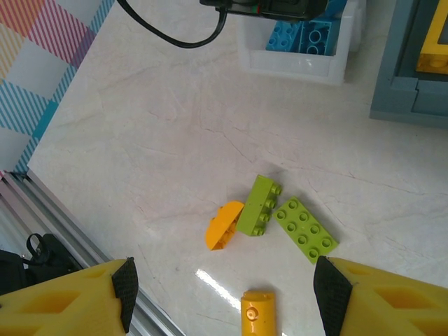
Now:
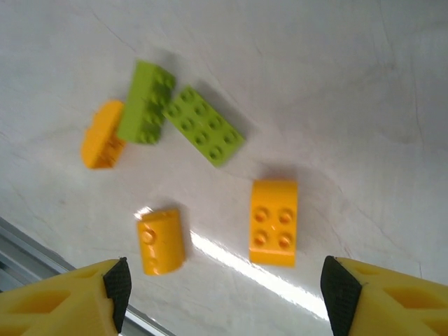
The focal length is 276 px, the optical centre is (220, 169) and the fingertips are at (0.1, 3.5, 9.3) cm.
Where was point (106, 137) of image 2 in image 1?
[227, 227]
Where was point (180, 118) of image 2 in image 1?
[286, 221]
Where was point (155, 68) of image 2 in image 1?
[272, 182]
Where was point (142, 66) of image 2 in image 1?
[261, 179]
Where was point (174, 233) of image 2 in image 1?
[271, 314]
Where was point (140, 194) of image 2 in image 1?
[242, 274]
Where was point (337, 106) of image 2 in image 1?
[421, 227]
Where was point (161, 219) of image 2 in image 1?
[262, 300]
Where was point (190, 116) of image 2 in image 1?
[294, 220]
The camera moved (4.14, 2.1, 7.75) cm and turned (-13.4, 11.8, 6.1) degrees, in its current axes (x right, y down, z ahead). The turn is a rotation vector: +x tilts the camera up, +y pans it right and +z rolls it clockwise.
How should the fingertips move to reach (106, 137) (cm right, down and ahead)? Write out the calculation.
In image 1: (227, 227)
Lens distortion: small
Corrected for the turn = (227, 227) rotated by (13.4, -11.8, -6.1) degrees = (173, 164)
Shift in x = 173 − 106 = 67 px
Pixels from centre = 173 − 220 = -47 px
Depth = (focal length × move right − pixels from centre × move ahead) / shift = (276 × 4.14 − (-47) × 7.75) / 67 = (1142.64 − (-364.25)) / 67 = 1506.89 / 67 = 22.5 cm
Right of the camera = (x − centre x) × depth / focal length = (106 − 220) × 22.5 / 276 = -9.3 cm
Down from the camera = (y − centre y) × depth / focal length = (137 − 169) × 22.5 / 276 = -2.6 cm
From the fingertips = (right, down, depth) − fingertips = (-9.3, -2.6, 22.5) − (0.1, 3.5, 9.3) = (-9.4, -6.1, 13.2) cm
Would the fingertips close on that exact spot? no
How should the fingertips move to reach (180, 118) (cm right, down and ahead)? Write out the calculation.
In image 1: (286, 221)
Lens distortion: small
Corrected for the turn = (286, 221) rotated by (13.4, -11.8, -6.1) degrees = (229, 151)
Shift in x = 229 − 180 = 49 px
Pixels from centre = 229 − 220 = 9 px
Depth = (focal length × move right − pixels from centre × move ahead) / shift = (276 × 4.14 − 9 × 7.75) / 49 = (1142.64 − 69.75) / 49 = 1072.89 / 49 = 21.9 cm
Right of the camera = (x − centre x) × depth / focal length = (180 − 220) × 21.9 / 276 = -3.2 cm
Down from the camera = (y − centre y) × depth / focal length = (118 − 169) × 21.9 / 276 = -4.0 cm
From the fingertips = (right, down, depth) − fingertips = (-3.2, -4.0, 21.9) − (0.1, 3.5, 9.3) = (-3.3, -7.5, 12.6) cm
Would the fingertips close on that exact spot? no
